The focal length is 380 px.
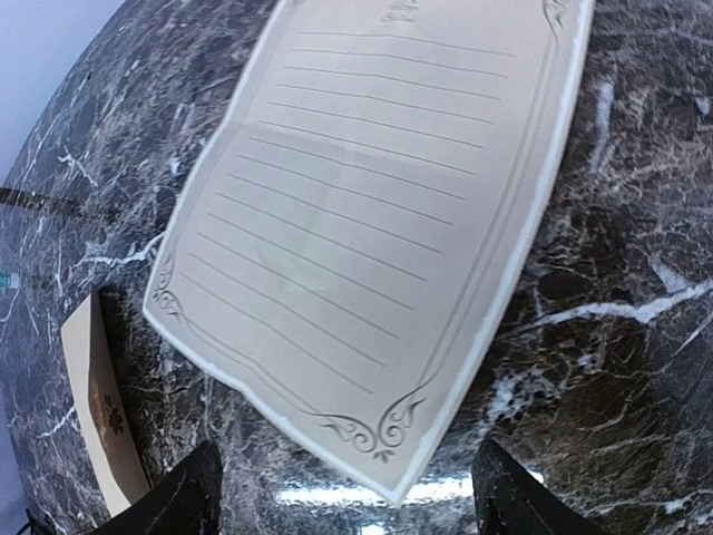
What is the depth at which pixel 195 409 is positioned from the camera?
21.5cm

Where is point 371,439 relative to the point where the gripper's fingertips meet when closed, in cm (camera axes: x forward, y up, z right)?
(4.7, -1.5, 1.0)

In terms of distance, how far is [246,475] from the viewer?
0.634 feet

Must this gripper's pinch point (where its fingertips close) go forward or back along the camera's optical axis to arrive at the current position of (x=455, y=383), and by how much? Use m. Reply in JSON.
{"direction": "forward", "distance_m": 0.036}

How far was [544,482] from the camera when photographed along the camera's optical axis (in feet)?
0.404

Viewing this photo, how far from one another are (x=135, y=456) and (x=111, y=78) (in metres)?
0.371

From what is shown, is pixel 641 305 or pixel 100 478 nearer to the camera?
pixel 641 305

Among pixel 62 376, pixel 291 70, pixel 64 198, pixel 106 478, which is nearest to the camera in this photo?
pixel 291 70

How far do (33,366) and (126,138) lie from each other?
356 mm

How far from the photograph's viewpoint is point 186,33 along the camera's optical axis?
260 millimetres

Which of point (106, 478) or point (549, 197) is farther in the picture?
point (106, 478)

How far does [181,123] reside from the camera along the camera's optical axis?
0.245m

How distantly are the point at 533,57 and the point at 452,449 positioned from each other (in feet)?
0.562

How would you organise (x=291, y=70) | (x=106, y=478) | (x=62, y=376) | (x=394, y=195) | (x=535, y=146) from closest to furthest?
1. (x=535, y=146)
2. (x=394, y=195)
3. (x=291, y=70)
4. (x=106, y=478)
5. (x=62, y=376)

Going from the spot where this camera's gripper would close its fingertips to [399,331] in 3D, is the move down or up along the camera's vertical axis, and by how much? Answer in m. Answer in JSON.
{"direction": "up", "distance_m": 0.028}

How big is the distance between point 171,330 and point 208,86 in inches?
6.53

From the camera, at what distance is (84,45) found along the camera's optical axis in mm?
411

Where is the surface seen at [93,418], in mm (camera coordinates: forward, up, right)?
(209, -103, -174)

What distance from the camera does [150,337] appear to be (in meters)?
0.242

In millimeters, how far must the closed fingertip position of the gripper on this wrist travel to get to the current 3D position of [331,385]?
60

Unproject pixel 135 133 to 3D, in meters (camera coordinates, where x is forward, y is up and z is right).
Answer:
(0.278, 0.115, -0.180)

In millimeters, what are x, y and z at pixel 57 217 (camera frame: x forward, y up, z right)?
(358, 59, -339)

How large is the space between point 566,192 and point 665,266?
50 mm

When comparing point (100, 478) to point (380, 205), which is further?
point (100, 478)

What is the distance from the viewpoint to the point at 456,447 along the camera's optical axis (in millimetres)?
142

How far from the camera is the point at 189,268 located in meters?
0.198

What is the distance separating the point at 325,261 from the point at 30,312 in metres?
0.485
